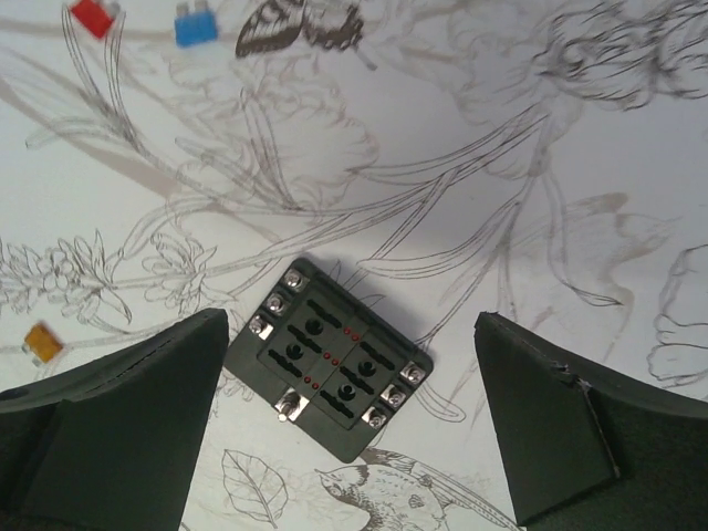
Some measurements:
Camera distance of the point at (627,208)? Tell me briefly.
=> About 0.194 metres.
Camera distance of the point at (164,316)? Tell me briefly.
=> About 0.227 metres.
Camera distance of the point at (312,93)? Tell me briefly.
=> About 0.203 metres.
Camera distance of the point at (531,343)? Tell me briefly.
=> About 0.110 metres.
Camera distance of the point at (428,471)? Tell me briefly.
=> About 0.221 metres.
